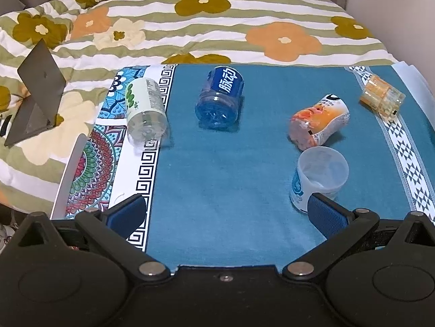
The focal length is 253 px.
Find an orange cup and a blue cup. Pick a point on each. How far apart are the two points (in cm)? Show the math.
Orange cup: pixel (319, 121), depth ≈ 33.4 cm
Blue cup: pixel (220, 98), depth ≈ 35.9 cm
Gap across the image ≈ 14.1 cm
Depth gap = 35.9 - 33.4 = 2.5 cm
Straight-line distance = √(gap across the image² + depth gap²) = √(14.1² + 2.5²) = 14.3 cm
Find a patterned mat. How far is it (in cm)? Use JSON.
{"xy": [96, 160], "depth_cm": 35.3}
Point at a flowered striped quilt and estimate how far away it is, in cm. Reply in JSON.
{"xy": [197, 29], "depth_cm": 92.1}
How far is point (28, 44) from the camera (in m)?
0.803
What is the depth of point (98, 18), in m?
1.021
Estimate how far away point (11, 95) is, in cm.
69.4
